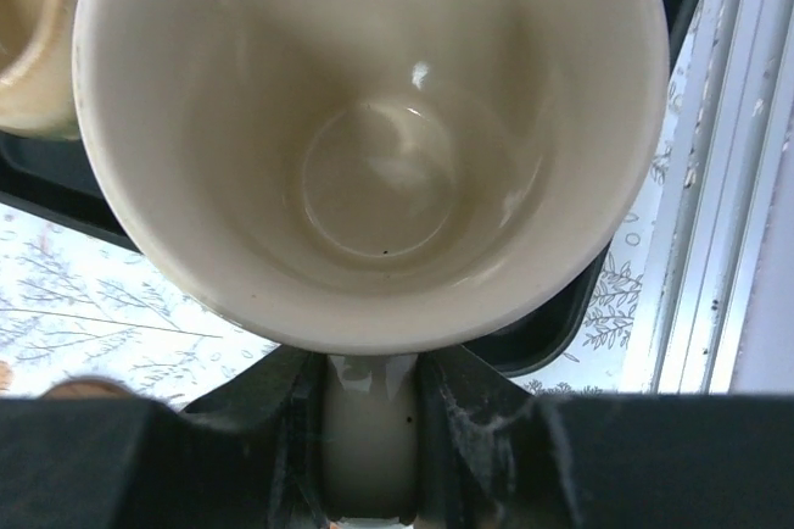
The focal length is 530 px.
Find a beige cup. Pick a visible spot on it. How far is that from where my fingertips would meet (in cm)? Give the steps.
Where the fingertips would meet: at (372, 307), depth ≈ 14.9 cm
Beige cup: at (372, 111), depth ≈ 15.2 cm
Ahead = object depth - fingertip depth = 15.2 - 14.9 = 0.3 cm
Right of the fingertips ≈ 0.0 cm
Down from the fingertips ≈ -5.6 cm
Straight-line distance = √(ahead² + right² + down²) = √(0.3² + 0.0² + (-5.6)²) = 5.6 cm
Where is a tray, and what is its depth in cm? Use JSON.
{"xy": [31, 174], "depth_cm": 29.2}
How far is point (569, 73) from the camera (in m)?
0.100
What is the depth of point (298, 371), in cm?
9.0
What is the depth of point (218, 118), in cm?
11.4
